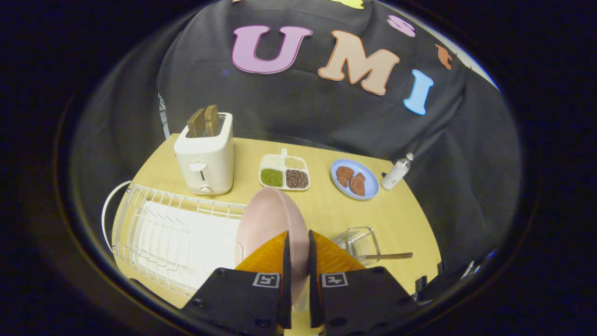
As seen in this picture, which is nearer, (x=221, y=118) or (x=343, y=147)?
(x=221, y=118)

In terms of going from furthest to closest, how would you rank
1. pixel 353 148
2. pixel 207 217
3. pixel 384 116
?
pixel 353 148 → pixel 384 116 → pixel 207 217

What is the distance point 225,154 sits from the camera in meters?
0.316

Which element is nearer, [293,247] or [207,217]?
[293,247]

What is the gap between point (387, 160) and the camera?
84.1 centimetres

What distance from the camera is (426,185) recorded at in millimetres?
807

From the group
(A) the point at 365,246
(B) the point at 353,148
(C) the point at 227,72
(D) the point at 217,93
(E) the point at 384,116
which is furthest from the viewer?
(B) the point at 353,148

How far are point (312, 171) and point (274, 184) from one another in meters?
0.171

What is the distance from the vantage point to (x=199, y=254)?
22.7cm

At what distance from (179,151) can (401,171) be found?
69.9 centimetres

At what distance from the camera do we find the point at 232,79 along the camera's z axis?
487 mm

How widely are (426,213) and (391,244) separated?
0.718 meters

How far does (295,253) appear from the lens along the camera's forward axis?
9.8 centimetres

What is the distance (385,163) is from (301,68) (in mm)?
678

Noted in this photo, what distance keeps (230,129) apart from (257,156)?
184 mm

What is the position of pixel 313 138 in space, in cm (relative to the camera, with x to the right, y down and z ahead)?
(5.8, -20.8, 75.6)

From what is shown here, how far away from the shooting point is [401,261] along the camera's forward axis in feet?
1.080

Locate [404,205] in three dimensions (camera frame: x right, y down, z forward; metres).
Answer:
(0.427, 0.151, 0.526)

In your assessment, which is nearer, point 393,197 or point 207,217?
point 207,217

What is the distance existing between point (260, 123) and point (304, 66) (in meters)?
0.372

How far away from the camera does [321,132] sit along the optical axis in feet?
2.399

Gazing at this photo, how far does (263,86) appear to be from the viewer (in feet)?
1.763

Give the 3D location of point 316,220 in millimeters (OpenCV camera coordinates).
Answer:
(39, 146, 405)
